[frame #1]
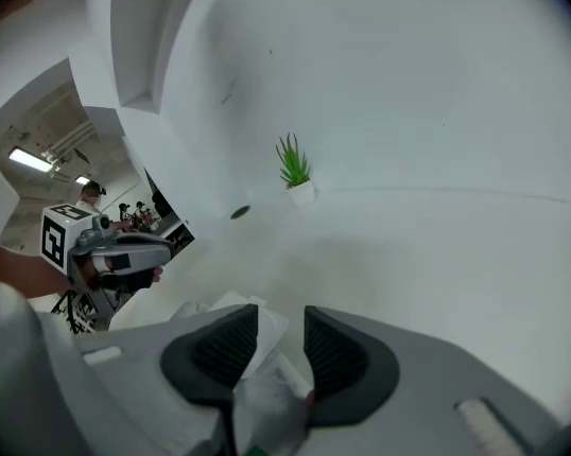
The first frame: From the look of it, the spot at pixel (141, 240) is 6.9 inches from the camera.
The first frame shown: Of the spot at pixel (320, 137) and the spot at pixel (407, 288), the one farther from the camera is the spot at pixel (320, 137).
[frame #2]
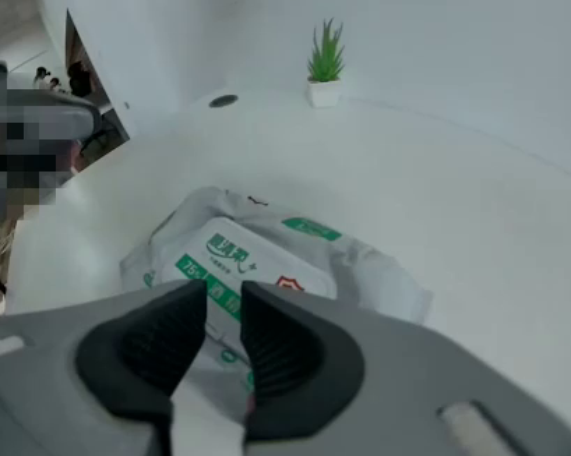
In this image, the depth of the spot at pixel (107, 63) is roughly 16.5 inches.
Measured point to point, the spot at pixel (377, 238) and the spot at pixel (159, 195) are 9.7 inches apart.
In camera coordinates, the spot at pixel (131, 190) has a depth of 9.6 inches.
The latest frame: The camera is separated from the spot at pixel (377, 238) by 7.3 inches.
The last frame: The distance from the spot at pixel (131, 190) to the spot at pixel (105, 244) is 3.7 inches.
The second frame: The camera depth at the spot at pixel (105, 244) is 7.5 inches.
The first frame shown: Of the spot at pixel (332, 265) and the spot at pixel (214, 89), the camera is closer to the spot at pixel (332, 265).
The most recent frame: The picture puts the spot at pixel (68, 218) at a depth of 8.5 inches.
